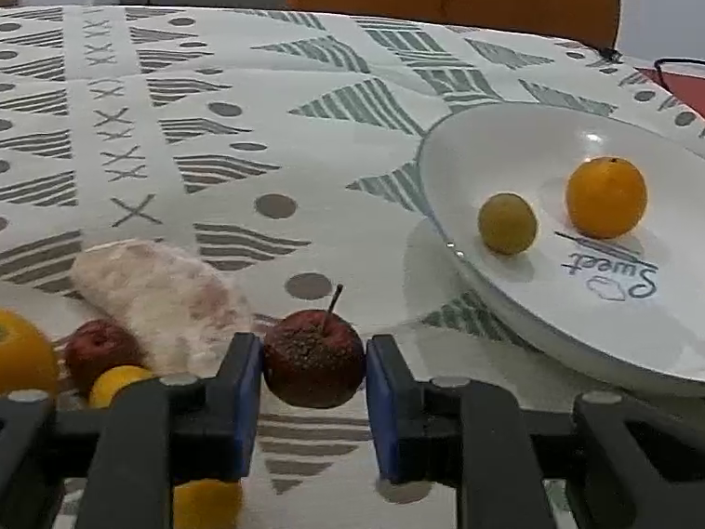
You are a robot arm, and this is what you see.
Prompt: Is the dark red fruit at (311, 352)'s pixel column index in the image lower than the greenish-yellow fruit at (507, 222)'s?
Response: yes

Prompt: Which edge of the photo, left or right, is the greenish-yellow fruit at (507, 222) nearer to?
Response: right

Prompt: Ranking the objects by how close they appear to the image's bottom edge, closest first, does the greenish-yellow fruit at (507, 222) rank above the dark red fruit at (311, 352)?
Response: no

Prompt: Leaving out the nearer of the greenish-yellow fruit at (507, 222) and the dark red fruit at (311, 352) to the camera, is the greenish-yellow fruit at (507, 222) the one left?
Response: yes

